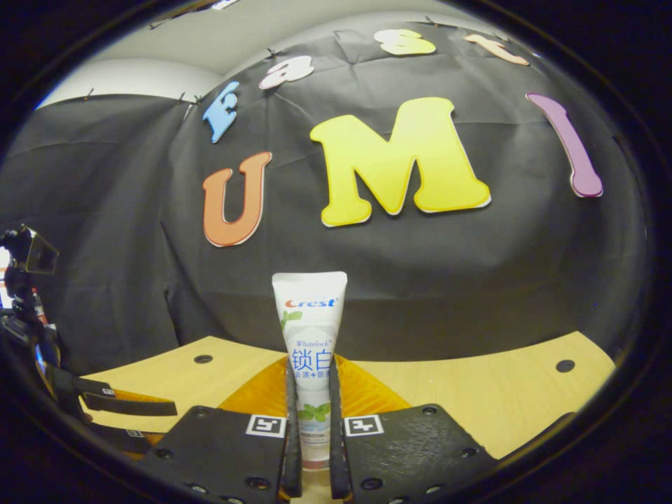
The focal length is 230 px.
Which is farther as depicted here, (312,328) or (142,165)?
(142,165)

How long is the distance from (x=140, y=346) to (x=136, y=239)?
516 mm

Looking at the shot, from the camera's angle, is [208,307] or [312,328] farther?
[208,307]

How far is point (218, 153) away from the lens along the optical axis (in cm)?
69.1

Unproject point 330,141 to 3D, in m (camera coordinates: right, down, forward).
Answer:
(-0.007, -0.310, 0.490)

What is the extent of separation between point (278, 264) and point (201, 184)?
52.5 cm

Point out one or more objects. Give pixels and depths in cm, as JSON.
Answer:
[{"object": "toothpaste tube", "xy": [309, 329], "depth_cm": 12.4}]

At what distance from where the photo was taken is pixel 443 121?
36.4cm

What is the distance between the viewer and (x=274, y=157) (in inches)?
22.63

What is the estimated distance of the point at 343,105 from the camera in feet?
1.548

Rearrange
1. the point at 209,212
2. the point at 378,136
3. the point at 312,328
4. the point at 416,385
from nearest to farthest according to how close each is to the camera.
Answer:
1. the point at 312,328
2. the point at 416,385
3. the point at 378,136
4. the point at 209,212

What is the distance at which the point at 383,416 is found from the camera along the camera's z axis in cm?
6.1

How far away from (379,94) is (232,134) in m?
0.551

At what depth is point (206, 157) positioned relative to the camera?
718 mm

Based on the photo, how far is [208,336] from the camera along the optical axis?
2.282 ft

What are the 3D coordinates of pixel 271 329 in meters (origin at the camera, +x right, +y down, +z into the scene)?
(-0.183, 0.253, 0.584)

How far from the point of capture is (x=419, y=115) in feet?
1.272

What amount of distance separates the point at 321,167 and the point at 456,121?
1.140 feet
